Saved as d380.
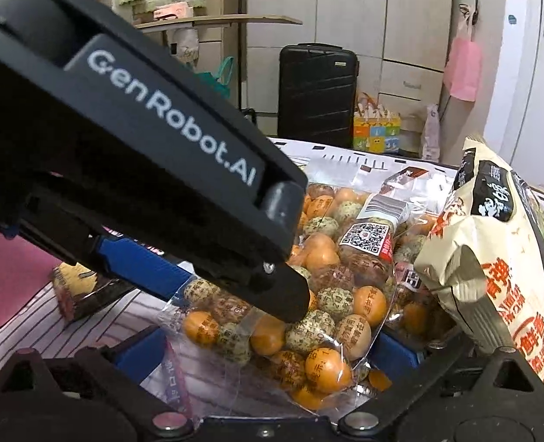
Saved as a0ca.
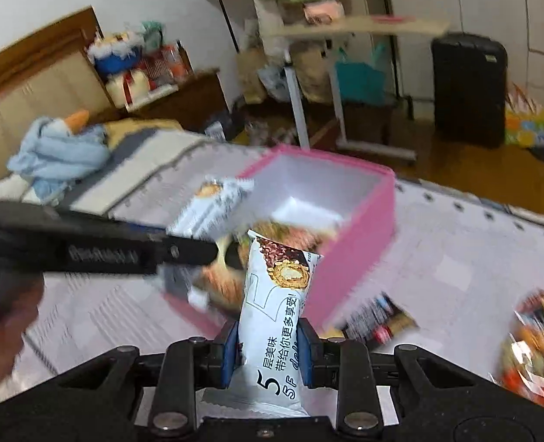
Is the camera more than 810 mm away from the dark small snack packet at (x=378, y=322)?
nope
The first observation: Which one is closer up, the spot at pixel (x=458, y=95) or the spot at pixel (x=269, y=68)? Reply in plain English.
Of the spot at pixel (x=458, y=95) and the spot at pixel (x=269, y=68), the camera is closer to the spot at pixel (x=458, y=95).
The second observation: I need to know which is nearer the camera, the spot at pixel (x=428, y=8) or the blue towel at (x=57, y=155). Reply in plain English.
Between the spot at pixel (x=428, y=8) and the blue towel at (x=57, y=155), the one more in the foreground is the blue towel at (x=57, y=155).
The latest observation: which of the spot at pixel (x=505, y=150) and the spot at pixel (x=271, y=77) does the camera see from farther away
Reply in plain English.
Out of the spot at pixel (x=505, y=150) and the spot at pixel (x=271, y=77), the one further from the camera is the spot at pixel (x=271, y=77).
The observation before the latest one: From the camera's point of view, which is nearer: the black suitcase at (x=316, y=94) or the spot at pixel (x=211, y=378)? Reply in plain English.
When the black suitcase at (x=316, y=94) and the spot at pixel (x=211, y=378) are compared by distance to the camera, the closer is the spot at pixel (x=211, y=378).
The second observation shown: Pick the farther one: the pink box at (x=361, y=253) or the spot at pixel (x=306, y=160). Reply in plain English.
Between the pink box at (x=361, y=253) and the spot at pixel (x=306, y=160), the object deeper in the scene is the spot at pixel (x=306, y=160).
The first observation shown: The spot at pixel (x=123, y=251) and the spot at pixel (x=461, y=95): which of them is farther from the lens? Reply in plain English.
In terms of distance to the camera, between the spot at pixel (x=123, y=251) and the spot at pixel (x=461, y=95) the larger belongs to the spot at pixel (x=461, y=95).
